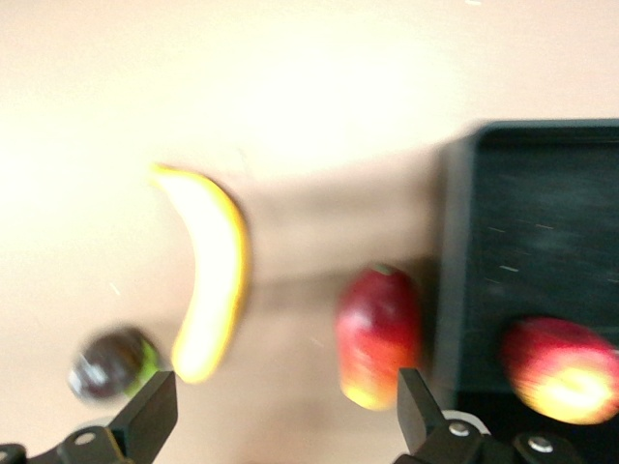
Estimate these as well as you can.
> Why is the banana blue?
The banana isn't blue; it's yellow.
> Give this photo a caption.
A robot gripper hovers over a few pieces of fruit beside a dark tray.
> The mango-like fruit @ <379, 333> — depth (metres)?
0.274
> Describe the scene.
Several fruits or fruit-like objects are on a pale, brightly lit surface, with a dark tray on the right. One of the reddish ones is in the tray, and the rest are outside it. Two dark gripper fingers show at the bottom edge, and the picture is slightly blurred.
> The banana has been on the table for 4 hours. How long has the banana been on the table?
4 hours
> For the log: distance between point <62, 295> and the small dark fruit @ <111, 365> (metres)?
0.096
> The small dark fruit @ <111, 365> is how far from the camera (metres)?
0.311
